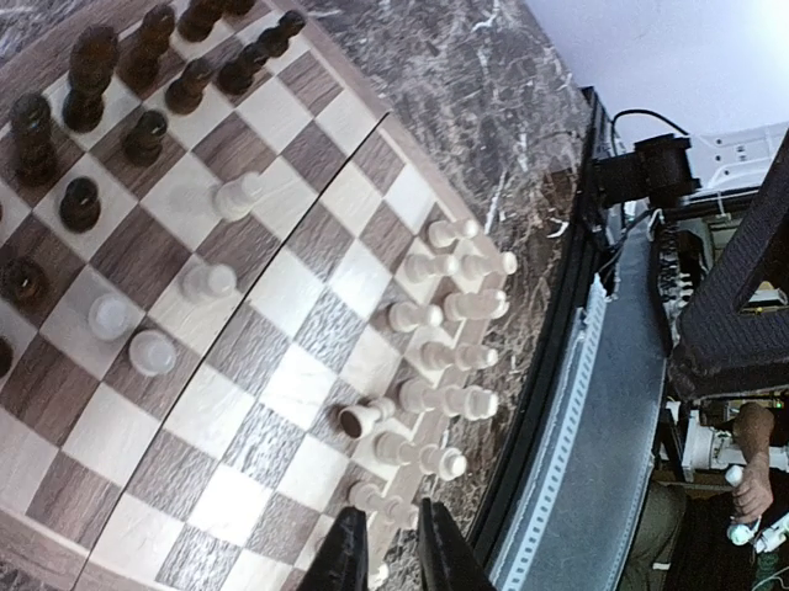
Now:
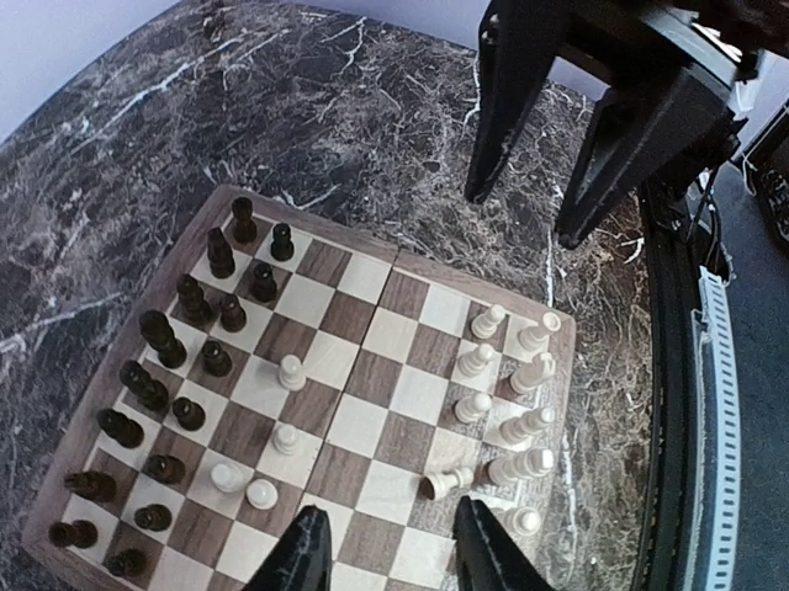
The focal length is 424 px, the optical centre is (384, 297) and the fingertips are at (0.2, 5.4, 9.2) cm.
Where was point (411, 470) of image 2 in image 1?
[329, 367]
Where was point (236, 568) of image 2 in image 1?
[89, 450]
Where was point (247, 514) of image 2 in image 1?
[121, 376]
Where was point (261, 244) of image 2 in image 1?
[250, 24]
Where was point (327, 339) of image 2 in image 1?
[285, 172]
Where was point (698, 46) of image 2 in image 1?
out of view
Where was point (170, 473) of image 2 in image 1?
[30, 294]
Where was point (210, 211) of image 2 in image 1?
out of view
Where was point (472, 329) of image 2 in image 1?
[429, 232]
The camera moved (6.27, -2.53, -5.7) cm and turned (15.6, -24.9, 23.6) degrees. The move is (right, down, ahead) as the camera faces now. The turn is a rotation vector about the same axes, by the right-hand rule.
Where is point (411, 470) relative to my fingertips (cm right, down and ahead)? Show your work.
In image 1: (329, 367)
Lens distortion: small
Corrected for the turn = (329, 367) rotated by (-15.6, 24.9, -23.6) degrees = (583, 479)
Shift in x = 583 - 411 = 172 px
Pixels from centre = 583 - 384 = 199 px
Depth = (focal length · move right - pixels from centre · move ahead) / shift = (424 · 6.27 - 199 · (-5.7)) / 172 = (2658.48 - (-1134.3)) / 172 = 3792.78 / 172 = 22.1 cm
Right of the camera ≈ 1.5 cm
Down from the camera ≈ 9.6 cm
Offset = (right, down, depth) - fingertips = (1.5, 9.6, 22.1) - (0.2, 5.4, 9.2) = (1.3, 4.2, 12.9) cm
Is that point where the fingertips would close? no
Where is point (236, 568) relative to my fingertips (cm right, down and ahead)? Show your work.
In image 1: (89, 450)
Lens distortion: large, but it mostly cancels out here
Corrected for the turn = (89, 450) rotated by (-15.6, 24.9, -23.6) degrees = (384, 634)
Shift in x = 384 - 236 = 148 px
Pixels from centre = 384 - 384 = 0 px
Depth = (focal length · move right - pixels from centre · move ahead) / shift = (424 · 6.27 - 0 · (-5.7)) / 148 = (2658.48 - 0) / 148 = 2658.48 / 148 = 18.0 cm
Right of the camera ≈ -7.7 cm
Down from the camera ≈ 14.1 cm
Offset = (right, down, depth) - fingertips = (-7.7, 14.1, 18.0) - (0.2, 5.4, 9.2) = (-7.9, 8.7, 8.8) cm
Is that point where the fingertips would close? no
